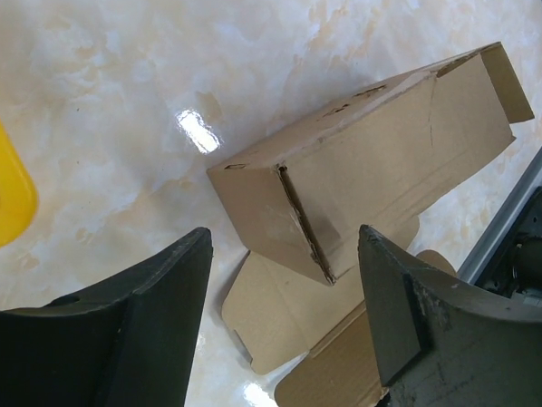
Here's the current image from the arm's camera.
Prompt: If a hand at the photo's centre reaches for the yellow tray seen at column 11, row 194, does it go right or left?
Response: left

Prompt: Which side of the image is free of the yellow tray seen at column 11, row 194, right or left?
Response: right

